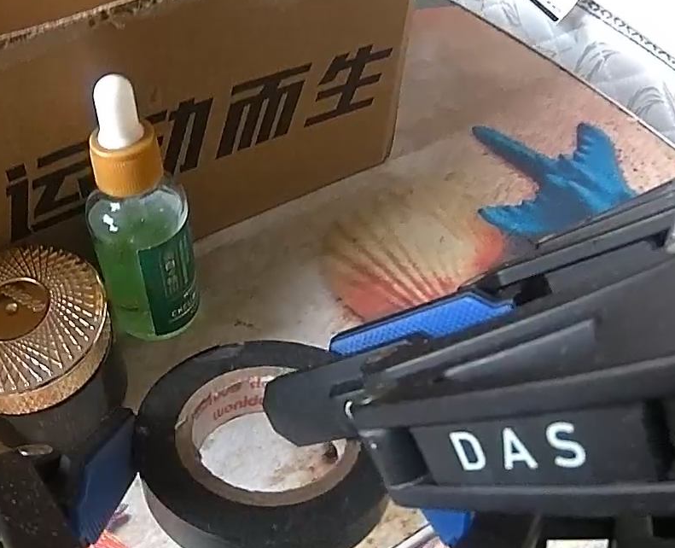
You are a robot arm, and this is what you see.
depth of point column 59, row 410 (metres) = 0.179
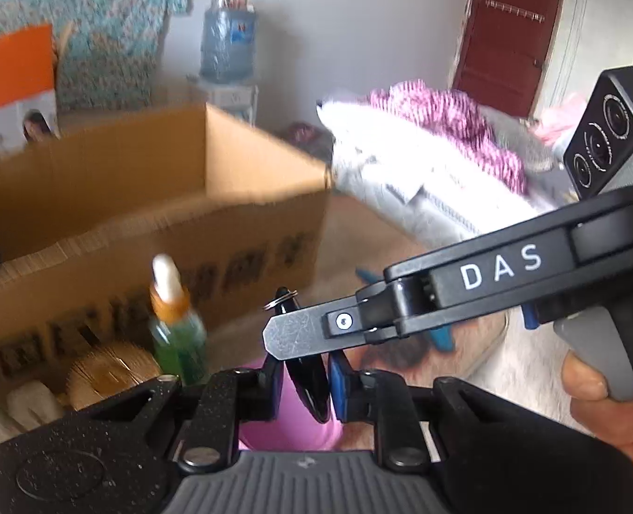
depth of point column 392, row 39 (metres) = 2.093
